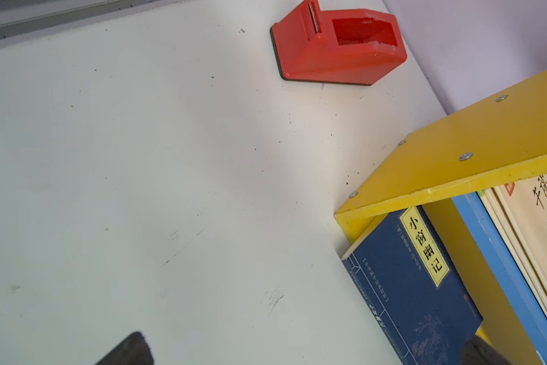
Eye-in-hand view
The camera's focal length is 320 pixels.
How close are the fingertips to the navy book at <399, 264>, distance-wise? 11.0 inches.
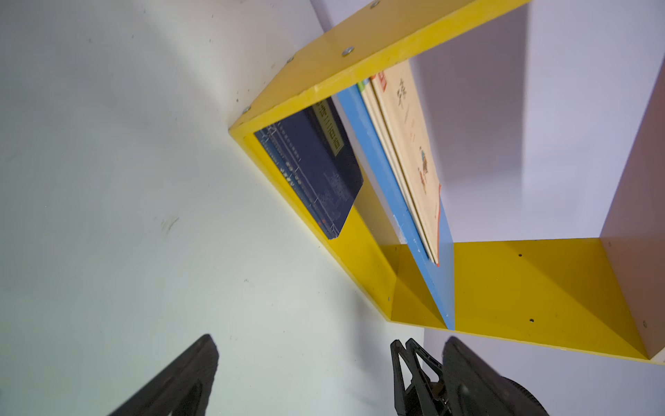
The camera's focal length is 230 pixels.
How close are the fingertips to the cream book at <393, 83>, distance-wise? 9.3 inches.
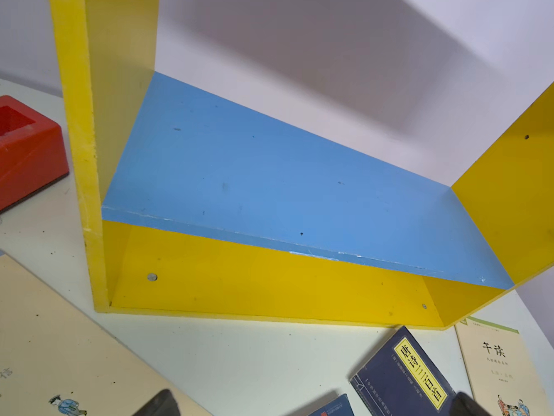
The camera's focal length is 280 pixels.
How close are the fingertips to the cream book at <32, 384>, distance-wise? 10.6 inches.
